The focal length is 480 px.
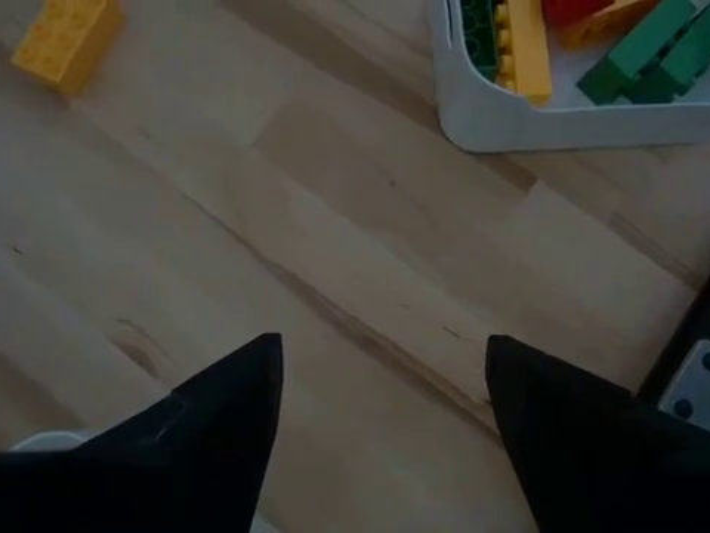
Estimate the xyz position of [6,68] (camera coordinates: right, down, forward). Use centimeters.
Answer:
(-21.8, -12.4, 29.3)

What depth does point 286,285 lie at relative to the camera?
0.276 m

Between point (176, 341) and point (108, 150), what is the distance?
0.124 meters

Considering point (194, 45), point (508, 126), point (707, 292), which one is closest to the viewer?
point (508, 126)

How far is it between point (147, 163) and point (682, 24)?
12.64 inches

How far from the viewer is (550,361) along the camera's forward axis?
8.9cm

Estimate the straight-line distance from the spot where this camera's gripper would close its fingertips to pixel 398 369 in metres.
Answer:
0.166

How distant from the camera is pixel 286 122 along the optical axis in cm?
29.4

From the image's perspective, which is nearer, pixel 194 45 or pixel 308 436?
pixel 308 436

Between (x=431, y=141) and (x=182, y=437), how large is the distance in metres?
0.264

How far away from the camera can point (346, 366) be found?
269 mm

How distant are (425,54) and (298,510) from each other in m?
0.280

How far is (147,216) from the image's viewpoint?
0.280m

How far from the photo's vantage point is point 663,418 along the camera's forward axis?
67 mm

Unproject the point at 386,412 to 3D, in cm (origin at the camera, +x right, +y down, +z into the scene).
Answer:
(1.7, 8.0, 26.5)

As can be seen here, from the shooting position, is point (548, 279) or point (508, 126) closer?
point (508, 126)

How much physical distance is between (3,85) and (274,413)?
0.313 metres

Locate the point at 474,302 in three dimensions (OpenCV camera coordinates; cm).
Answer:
(6.8, 2.1, 27.8)

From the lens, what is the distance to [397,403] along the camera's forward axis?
0.266 meters

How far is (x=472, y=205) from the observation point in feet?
0.949

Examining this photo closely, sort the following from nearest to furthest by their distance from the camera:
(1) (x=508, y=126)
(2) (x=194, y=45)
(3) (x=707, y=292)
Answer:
(1) (x=508, y=126)
(3) (x=707, y=292)
(2) (x=194, y=45)

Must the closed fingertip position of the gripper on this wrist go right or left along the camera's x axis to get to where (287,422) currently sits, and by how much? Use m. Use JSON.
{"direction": "left", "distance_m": 0.045}

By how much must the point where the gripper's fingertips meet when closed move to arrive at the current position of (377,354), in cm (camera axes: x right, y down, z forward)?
(0.5, 3.0, 16.2)

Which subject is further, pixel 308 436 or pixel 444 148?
pixel 444 148

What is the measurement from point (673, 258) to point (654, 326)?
0.143 feet

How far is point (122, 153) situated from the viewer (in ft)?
0.940

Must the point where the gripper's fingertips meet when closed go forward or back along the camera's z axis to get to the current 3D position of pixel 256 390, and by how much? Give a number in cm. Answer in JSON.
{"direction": "back", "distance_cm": 2.6}
